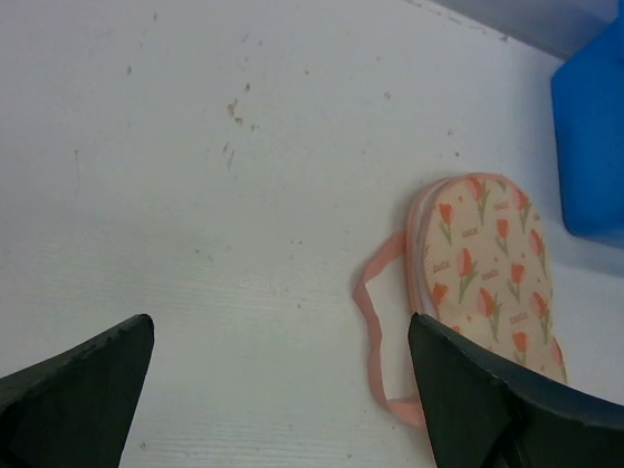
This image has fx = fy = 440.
Give me the range from the camera to point x=272, y=376. A rough figure will do.
367 millimetres

Which lies at the greater depth: point x=584, y=35 or point x=234, y=461?
Point x=584, y=35

Okay, how far behind point x=55, y=259 does point x=450, y=160 sit? A rough figure will do.
185 millimetres

Distance from point x=421, y=35 to point x=55, y=259? A rough figure will do.
473 millimetres

How far does point x=155, y=6 lie from the point of view of this shot? A rough figure will do.
408 millimetres

